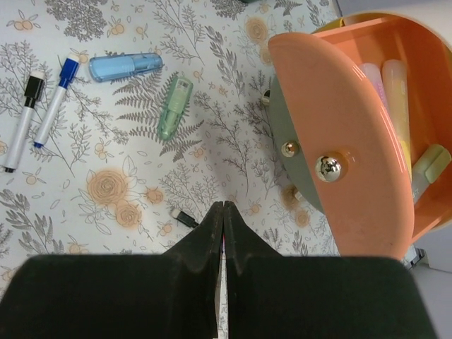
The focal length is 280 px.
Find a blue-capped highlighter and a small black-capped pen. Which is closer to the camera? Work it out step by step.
Blue-capped highlighter: pixel (110, 67), depth ≈ 32.0 cm
Small black-capped pen: pixel (35, 86), depth ≈ 29.0 cm
Compare the depths: 29.0 < 32.0
Closer: small black-capped pen
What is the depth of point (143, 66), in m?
0.34
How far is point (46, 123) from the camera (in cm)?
29.7
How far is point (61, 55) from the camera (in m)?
0.31
